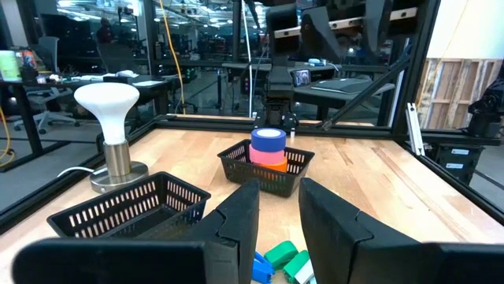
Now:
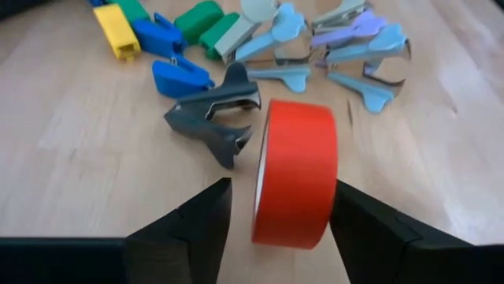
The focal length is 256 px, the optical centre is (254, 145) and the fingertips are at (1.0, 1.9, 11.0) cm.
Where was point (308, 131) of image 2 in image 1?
out of view
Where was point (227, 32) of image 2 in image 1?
[304, 267]
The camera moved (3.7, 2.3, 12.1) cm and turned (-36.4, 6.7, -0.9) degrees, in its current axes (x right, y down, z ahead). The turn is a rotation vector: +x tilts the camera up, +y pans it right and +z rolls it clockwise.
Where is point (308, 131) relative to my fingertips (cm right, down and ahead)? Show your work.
Same point in image 1: out of view, so can't triangulate
Estimated depth: about 9.2 cm
Right of the camera = (x - centre x) * depth / focal length = (308 - 254) * 9.2 / 256 = 1.9 cm
Down from the camera = (y - centre y) * depth / focal length = (131 - 145) * 9.2 / 256 = -0.5 cm
From the fingertips = (right, down, depth) - fingertips = (1.9, -0.5, 9.2) - (1.0, 1.9, 11.0) = (0.9, -2.4, -1.8) cm
If I closed now, would that point be between the fingertips? no
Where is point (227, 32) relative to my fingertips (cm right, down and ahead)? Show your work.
Same point in image 1: (304, 267)
Lens distortion: small
With the camera's turn undone = (304, 267) rotated by (36.4, -6.7, 0.9) degrees = (269, 95)
Parallax in y = 95 - 32 = 63 px
Pixels from centre = 95 - 145 = -50 px
Depth = (focal length * move down - pixels from centre * move ahead) / parallax = (256 * 2.3 - (-50) * 12.1) / 63 = (588.8 - (-605)) / 63 = 1193.8 / 63 = 18.9 cm
Right of the camera = (x - centre x) * depth / focal length = (227 - 254) * 18.9 / 256 = -2.0 cm
Down from the camera = (y - centre y) * depth / focal length = (32 - 145) * 18.9 / 256 = -8.3 cm
From the fingertips = (right, down, depth) - fingertips = (-2.0, -8.3, 18.9) - (1.0, 1.9, 11.0) = (-3.0, -10.2, 7.9) cm
If I closed now, would that point be between the fingertips? no
